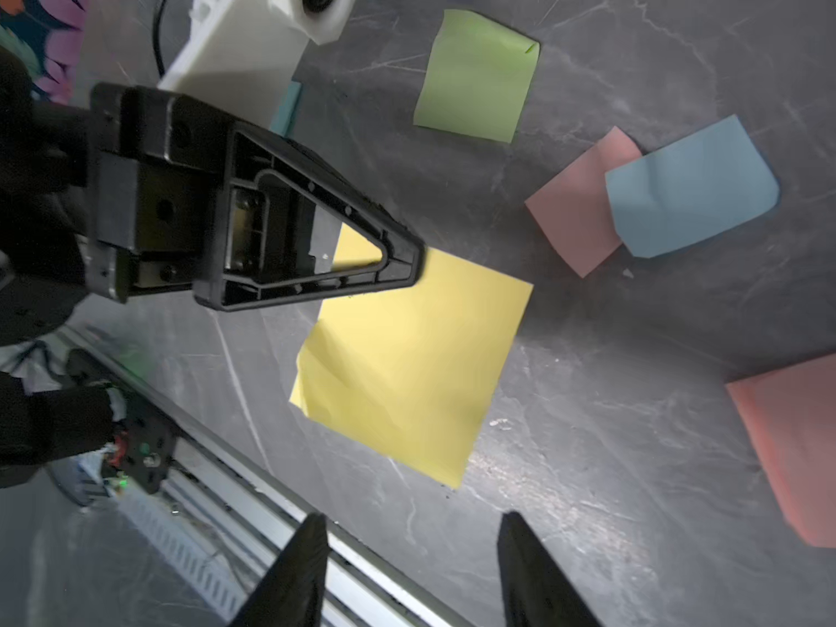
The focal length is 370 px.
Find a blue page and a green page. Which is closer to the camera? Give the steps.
Blue page: at (702, 185), depth ≈ 19.6 cm
Green page: at (482, 58), depth ≈ 24.9 cm
Comparison: 19.6 < 24.9
Closer: blue page
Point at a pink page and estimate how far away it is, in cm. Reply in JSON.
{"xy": [567, 205], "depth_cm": 22.5}
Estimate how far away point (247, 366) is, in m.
0.339
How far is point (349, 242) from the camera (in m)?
0.145
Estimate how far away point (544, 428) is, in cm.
22.9
